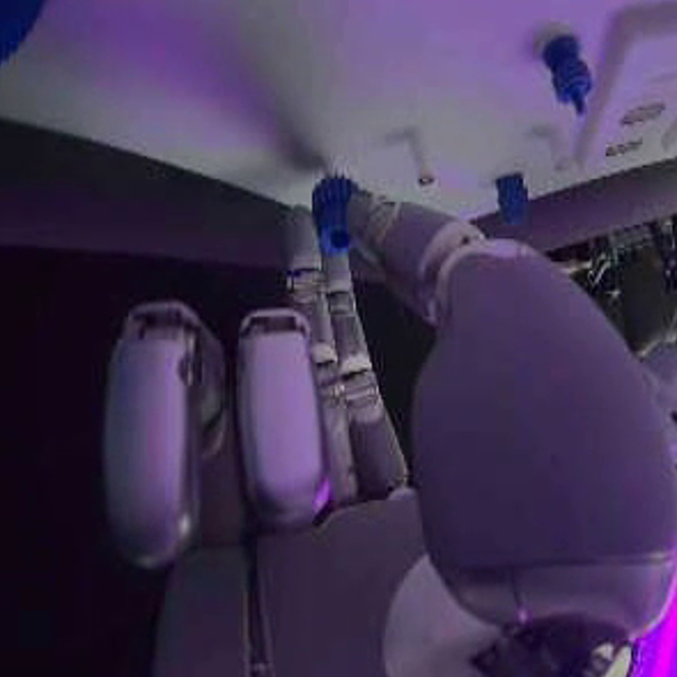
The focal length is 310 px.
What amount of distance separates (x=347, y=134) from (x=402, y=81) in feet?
0.10

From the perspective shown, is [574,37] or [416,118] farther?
[416,118]

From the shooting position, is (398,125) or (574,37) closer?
(574,37)

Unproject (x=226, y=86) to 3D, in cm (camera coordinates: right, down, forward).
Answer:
(-3.8, -6.0, 8.2)

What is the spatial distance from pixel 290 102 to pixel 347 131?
29 mm

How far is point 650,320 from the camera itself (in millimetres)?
892

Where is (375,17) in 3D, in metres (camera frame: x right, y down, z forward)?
(0.006, -0.069, 0.066)

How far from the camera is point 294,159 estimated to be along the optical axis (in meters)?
0.13

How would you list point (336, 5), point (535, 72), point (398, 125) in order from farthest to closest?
point (398, 125) > point (535, 72) > point (336, 5)

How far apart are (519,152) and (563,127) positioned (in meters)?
0.03

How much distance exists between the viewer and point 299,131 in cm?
11.1

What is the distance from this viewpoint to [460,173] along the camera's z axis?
16.1 cm

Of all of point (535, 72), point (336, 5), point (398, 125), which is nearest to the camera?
point (336, 5)

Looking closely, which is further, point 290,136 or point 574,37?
point 290,136

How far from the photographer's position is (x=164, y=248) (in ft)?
0.64

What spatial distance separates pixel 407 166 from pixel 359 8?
0.299 feet

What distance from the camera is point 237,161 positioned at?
120 millimetres

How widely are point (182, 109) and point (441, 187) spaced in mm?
149

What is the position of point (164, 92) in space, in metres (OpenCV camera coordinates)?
(-0.056, -0.057, 0.077)

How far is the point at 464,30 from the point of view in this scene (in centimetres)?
6.9

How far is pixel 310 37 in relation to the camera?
71 mm

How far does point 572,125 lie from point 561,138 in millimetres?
13

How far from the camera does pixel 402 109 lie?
10.5cm
